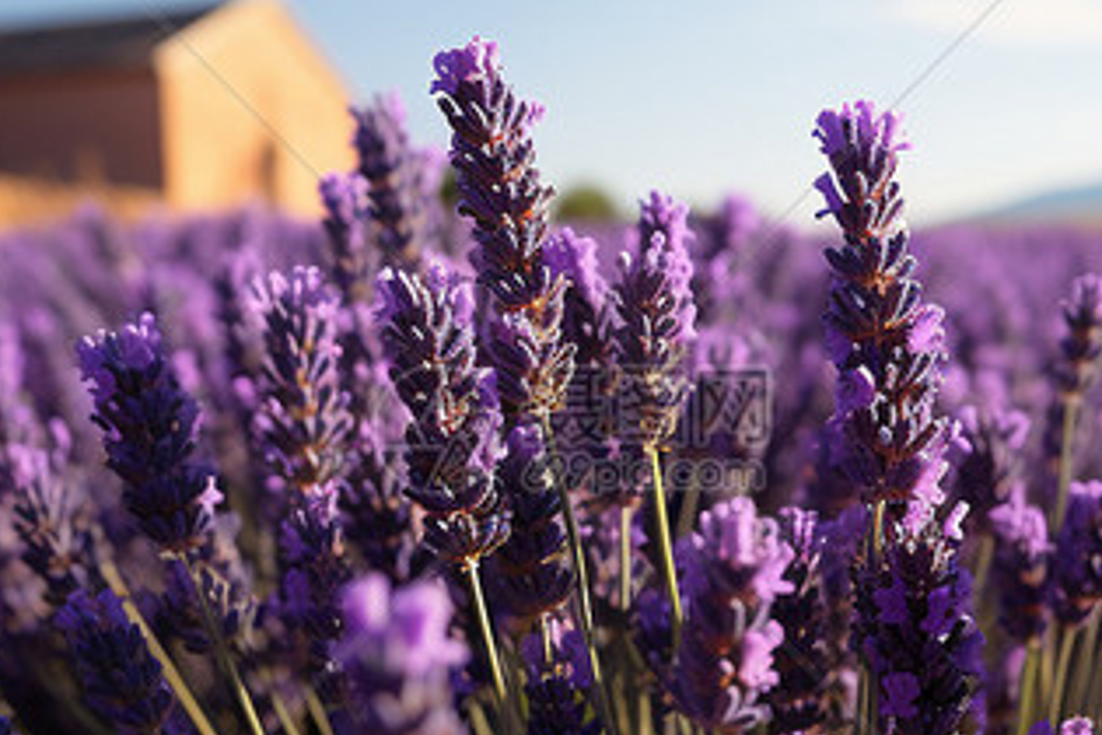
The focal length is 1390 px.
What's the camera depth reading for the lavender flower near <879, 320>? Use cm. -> 24.7
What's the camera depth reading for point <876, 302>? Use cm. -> 24.7
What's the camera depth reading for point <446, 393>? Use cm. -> 24.5
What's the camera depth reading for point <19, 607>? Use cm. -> 30.2
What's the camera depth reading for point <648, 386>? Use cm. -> 24.9
